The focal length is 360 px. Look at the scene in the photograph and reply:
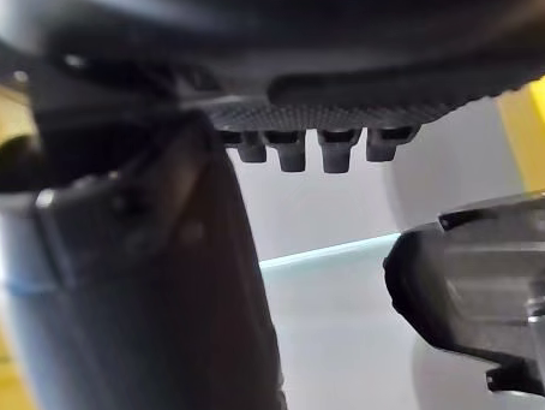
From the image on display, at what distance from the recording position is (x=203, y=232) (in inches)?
2.41

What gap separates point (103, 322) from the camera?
5.2cm

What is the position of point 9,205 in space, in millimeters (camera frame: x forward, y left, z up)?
(46, 33, 0)

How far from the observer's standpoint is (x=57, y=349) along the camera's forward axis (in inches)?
2.07

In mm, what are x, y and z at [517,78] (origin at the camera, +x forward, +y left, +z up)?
(65, -44, 23)

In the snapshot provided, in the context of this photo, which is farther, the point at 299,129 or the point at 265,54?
the point at 299,129

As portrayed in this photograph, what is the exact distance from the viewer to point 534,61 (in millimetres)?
61

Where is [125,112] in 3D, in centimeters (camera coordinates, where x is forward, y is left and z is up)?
(5.9, 2.4, 1.5)

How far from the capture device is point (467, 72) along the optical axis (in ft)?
0.203

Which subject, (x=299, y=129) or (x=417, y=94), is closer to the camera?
(x=417, y=94)

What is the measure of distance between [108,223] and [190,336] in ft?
0.073

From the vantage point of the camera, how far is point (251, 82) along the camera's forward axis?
6.4 cm

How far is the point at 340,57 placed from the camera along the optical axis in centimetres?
5.8

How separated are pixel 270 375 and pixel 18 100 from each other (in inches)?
11.46

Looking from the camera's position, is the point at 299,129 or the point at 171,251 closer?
the point at 171,251

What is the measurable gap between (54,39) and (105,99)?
0.035 feet

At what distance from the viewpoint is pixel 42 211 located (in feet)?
0.152

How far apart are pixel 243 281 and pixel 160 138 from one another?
3.0cm

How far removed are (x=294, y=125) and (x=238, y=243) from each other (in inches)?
1.37

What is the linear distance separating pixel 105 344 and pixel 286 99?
50 millimetres

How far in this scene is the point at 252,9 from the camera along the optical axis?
52 mm
